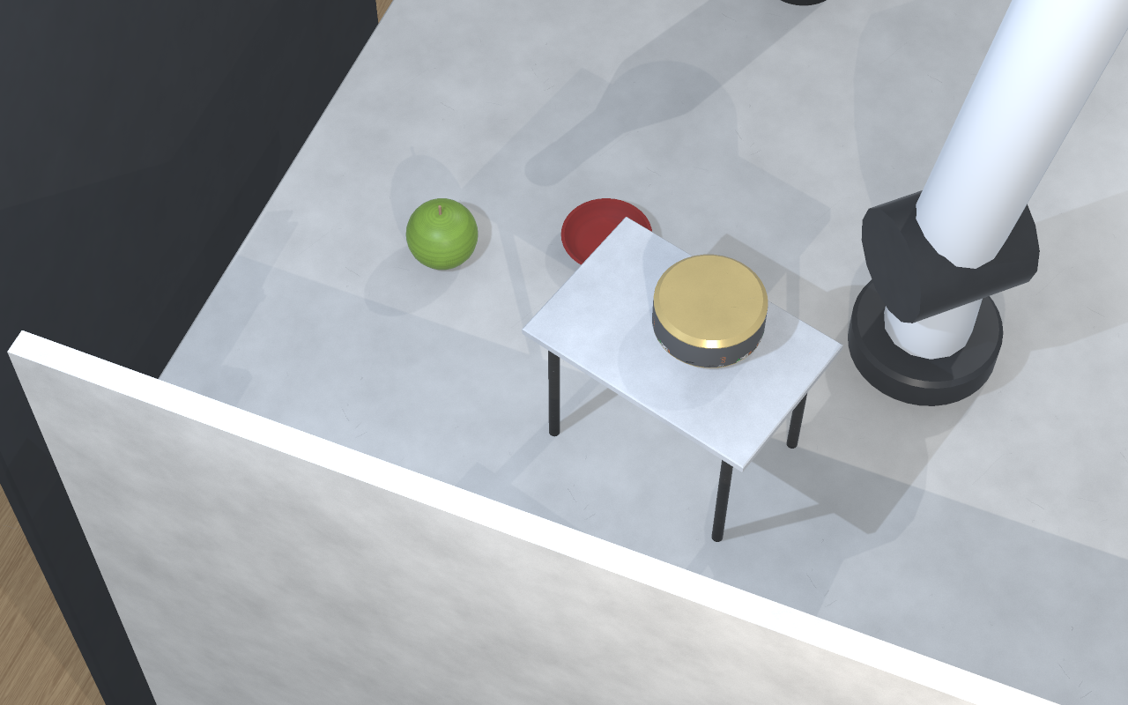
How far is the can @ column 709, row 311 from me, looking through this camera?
146 centimeters
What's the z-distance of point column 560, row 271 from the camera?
170 centimeters
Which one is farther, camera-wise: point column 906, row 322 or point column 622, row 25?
Point column 622, row 25
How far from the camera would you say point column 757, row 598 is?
129 centimeters
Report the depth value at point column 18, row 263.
172 centimeters
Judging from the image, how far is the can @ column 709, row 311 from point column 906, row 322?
21 centimeters
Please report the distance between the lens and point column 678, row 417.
145 centimeters
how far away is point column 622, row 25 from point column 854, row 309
40 centimeters
